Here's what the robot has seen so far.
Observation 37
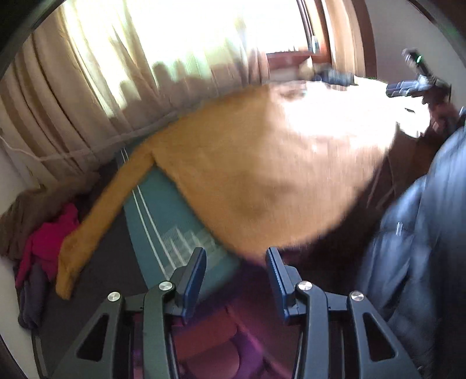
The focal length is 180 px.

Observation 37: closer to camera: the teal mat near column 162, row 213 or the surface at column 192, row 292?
The surface at column 192, row 292
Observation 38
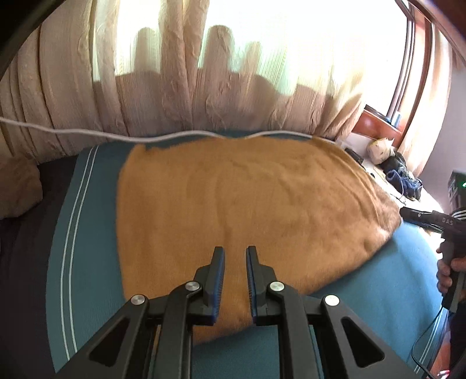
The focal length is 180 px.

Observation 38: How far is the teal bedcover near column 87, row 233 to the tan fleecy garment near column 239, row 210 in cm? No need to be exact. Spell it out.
Twenty centimetres
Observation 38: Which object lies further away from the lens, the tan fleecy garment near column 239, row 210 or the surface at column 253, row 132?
The surface at column 253, row 132
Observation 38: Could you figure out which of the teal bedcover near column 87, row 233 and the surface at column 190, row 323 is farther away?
The teal bedcover near column 87, row 233
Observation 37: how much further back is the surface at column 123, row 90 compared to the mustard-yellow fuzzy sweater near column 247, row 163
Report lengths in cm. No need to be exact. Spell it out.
Seventeen centimetres
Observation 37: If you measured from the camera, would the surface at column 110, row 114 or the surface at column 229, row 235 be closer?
The surface at column 229, row 235
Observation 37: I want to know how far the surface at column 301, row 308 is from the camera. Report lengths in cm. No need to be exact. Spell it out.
Seven centimetres
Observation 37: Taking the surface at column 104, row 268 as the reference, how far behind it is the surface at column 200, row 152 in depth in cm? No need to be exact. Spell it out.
Thirteen centimetres
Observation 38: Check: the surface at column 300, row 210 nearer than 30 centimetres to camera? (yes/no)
Yes
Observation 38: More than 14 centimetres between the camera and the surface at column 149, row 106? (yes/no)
Yes
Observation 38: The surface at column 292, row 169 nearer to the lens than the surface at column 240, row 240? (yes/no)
No
